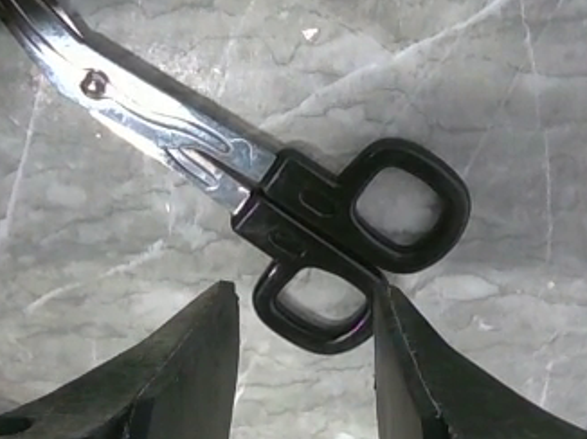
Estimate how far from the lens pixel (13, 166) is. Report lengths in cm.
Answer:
17.8 cm.
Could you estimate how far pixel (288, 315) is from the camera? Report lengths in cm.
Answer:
19.0 cm.
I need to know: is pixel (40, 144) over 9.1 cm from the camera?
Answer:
Yes.
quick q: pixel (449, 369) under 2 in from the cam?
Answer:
No.
